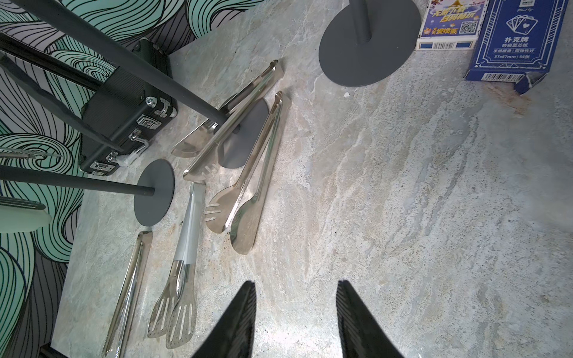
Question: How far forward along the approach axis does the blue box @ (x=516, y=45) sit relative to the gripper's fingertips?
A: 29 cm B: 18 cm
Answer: B

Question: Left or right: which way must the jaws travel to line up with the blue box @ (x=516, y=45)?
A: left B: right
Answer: B

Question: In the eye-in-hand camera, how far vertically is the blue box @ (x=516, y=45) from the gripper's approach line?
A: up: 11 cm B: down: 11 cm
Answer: A

